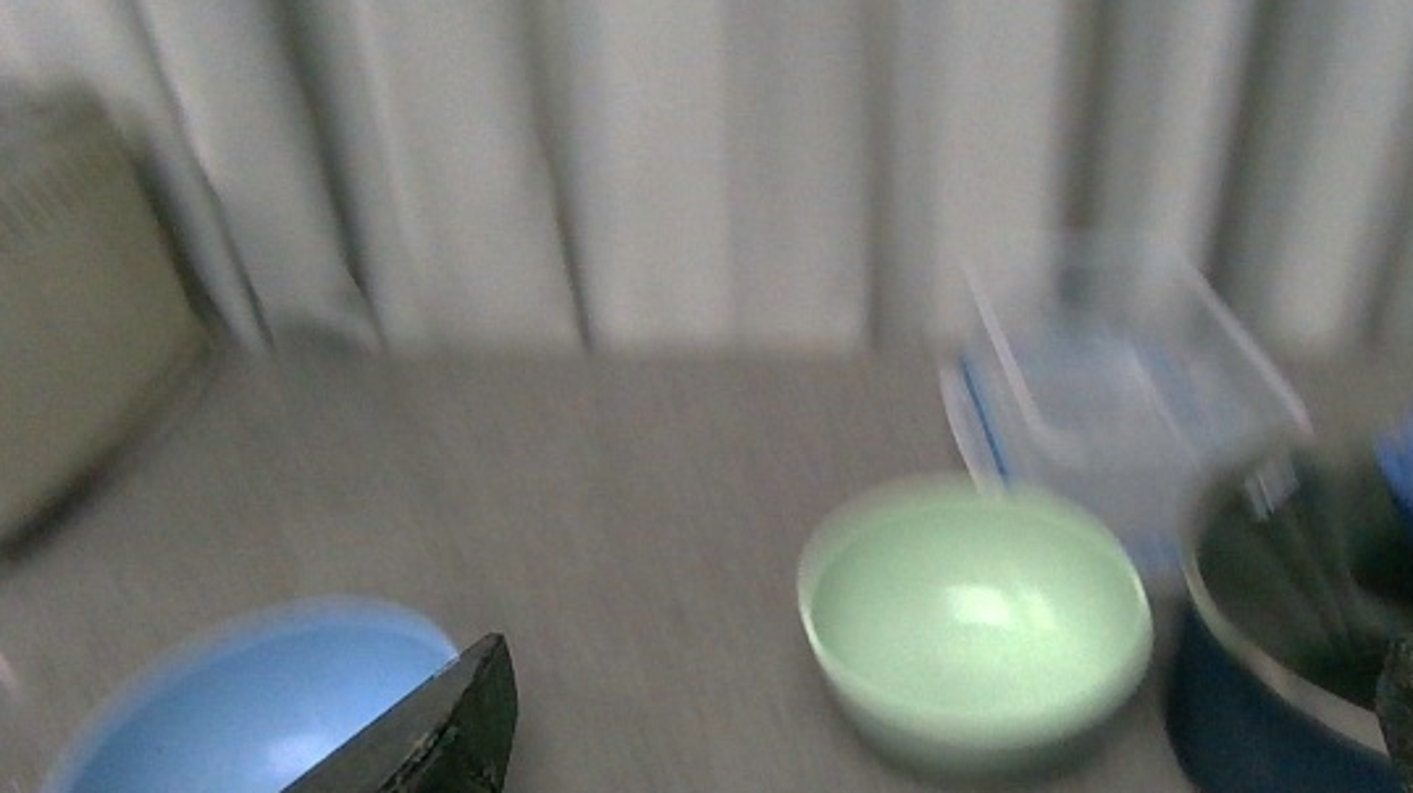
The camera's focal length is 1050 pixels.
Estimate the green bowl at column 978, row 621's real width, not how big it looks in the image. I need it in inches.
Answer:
5.3 in.
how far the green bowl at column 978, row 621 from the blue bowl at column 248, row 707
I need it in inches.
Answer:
11.6 in.
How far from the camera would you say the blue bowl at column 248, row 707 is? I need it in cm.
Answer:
40.7 cm.
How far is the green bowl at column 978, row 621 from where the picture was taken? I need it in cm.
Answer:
44.8 cm.
